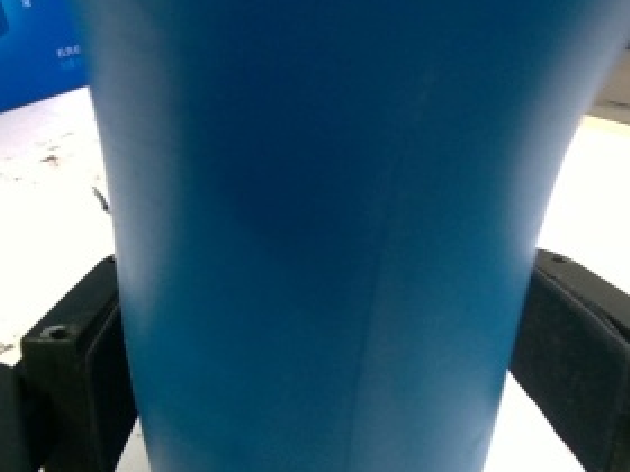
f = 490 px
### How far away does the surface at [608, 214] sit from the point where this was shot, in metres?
0.258 metres

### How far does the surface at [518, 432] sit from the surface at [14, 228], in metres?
0.224 metres

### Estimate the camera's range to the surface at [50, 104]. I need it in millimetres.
337 millimetres

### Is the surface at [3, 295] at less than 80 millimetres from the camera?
no

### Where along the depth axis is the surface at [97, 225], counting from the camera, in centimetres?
22.6 centimetres

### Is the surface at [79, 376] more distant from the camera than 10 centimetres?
no

